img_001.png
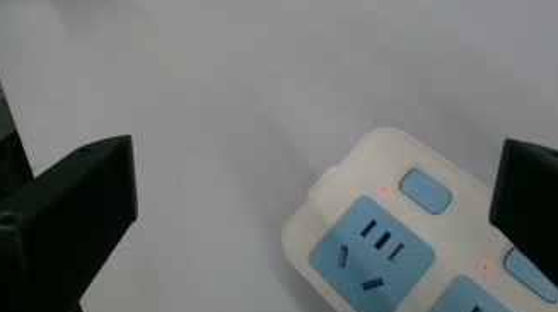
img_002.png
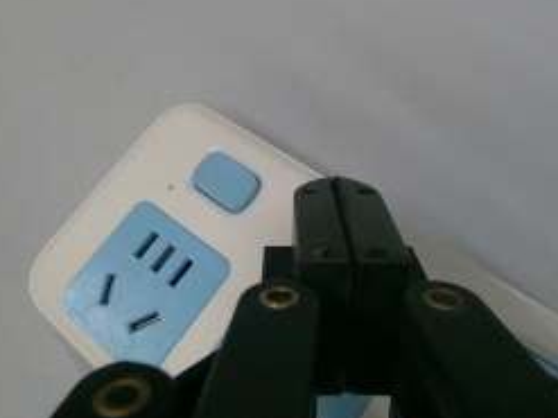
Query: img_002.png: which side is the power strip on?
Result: left
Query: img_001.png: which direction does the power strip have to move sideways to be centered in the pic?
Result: left
